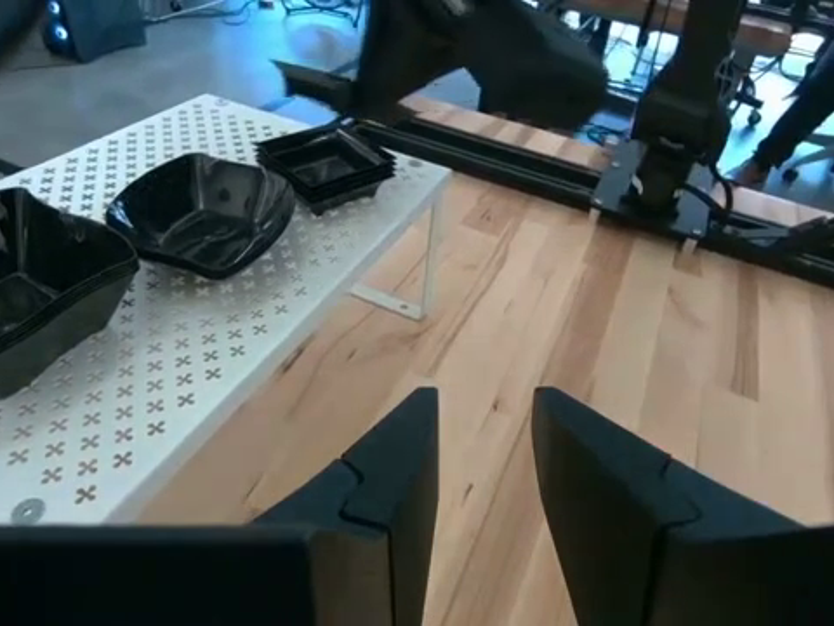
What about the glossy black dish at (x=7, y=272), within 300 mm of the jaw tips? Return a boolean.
True
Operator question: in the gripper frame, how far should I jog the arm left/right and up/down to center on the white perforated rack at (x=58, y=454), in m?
Left: 0.148 m, down: 0.060 m.
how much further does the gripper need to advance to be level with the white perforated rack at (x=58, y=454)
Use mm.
Around 76 mm.
